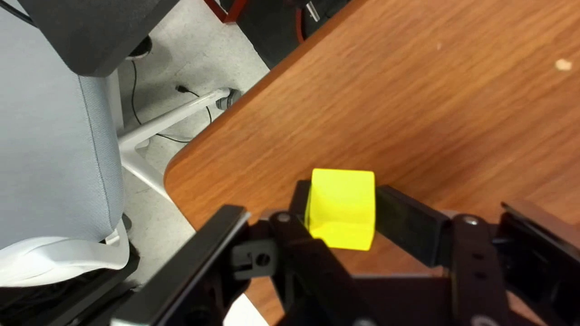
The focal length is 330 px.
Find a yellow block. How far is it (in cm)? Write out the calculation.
Location: (341, 210)
Edge pixels: (305, 206), (375, 211)
Apparent size = √((375 − 305)² + (211 − 206)²) = 70 px
Physical size ≈ 3.1 cm
Depth = focal length × physical size / apparent size = 330 × 3.1 / 70 = 14.6 cm
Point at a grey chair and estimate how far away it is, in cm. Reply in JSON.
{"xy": [55, 149], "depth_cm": 56.4}
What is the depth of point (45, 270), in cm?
49.3
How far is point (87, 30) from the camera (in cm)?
22.3
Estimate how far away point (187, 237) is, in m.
1.063
